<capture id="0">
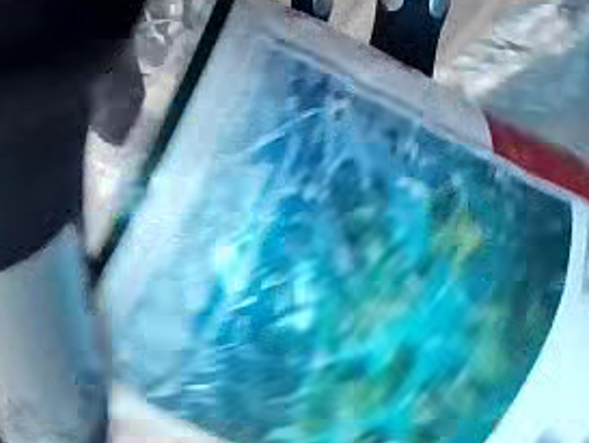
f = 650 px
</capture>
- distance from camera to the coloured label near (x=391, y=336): 102 millimetres.
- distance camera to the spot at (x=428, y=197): 104 millimetres.
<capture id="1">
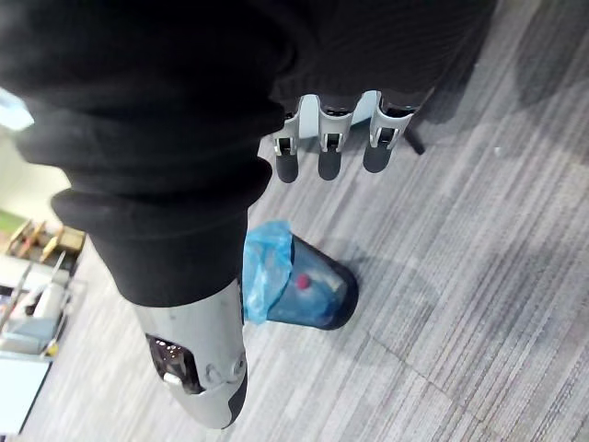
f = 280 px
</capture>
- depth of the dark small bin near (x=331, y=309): 632 millimetres.
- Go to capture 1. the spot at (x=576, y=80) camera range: 479 millimetres.
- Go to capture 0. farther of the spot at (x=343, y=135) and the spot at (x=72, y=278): The spot at (x=343, y=135).
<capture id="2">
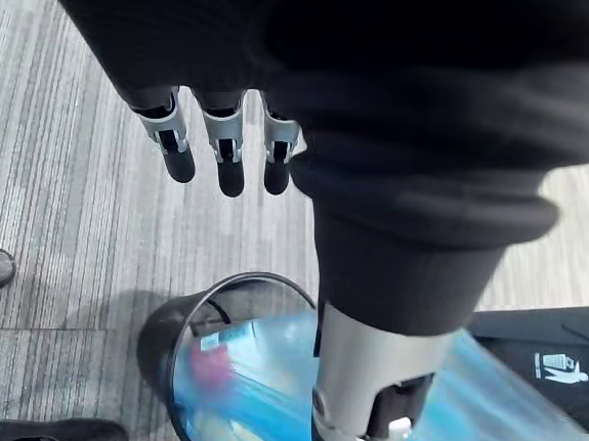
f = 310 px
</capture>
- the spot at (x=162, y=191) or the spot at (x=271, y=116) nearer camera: The spot at (x=271, y=116).
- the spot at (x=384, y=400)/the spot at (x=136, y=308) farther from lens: The spot at (x=136, y=308).
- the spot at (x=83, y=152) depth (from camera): 499 millimetres.
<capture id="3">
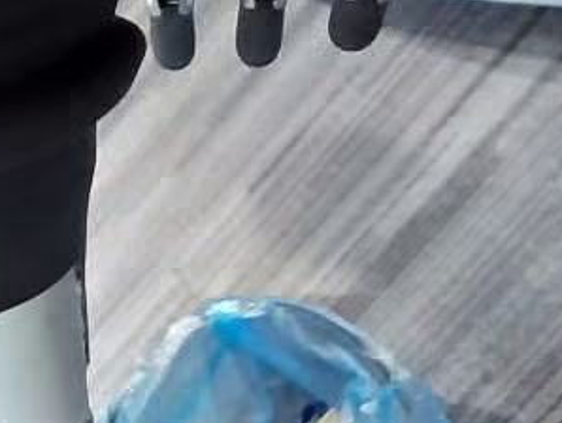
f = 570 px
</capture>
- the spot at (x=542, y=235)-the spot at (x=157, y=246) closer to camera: The spot at (x=542, y=235).
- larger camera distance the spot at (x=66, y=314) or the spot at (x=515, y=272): The spot at (x=515, y=272).
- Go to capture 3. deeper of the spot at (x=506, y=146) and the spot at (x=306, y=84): The spot at (x=306, y=84).
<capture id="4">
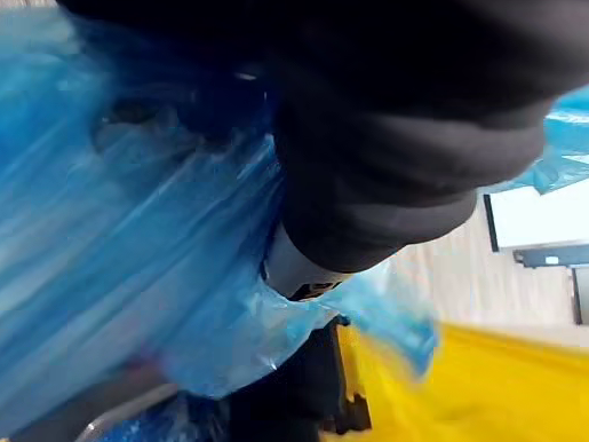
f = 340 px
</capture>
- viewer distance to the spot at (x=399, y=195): 68 millimetres.
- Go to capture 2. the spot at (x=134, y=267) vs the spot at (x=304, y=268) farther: The spot at (x=304, y=268).
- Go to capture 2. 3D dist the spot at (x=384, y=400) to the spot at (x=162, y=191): 544 millimetres.
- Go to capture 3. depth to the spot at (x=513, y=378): 538 millimetres.
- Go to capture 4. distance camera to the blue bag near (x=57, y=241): 98 millimetres.
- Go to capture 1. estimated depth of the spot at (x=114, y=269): 57 millimetres.
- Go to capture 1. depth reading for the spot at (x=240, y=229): 61 millimetres.
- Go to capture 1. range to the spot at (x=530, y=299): 426 millimetres.
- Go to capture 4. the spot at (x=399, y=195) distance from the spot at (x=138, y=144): 70 millimetres.
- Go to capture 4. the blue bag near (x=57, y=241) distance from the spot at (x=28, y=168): 21 millimetres.
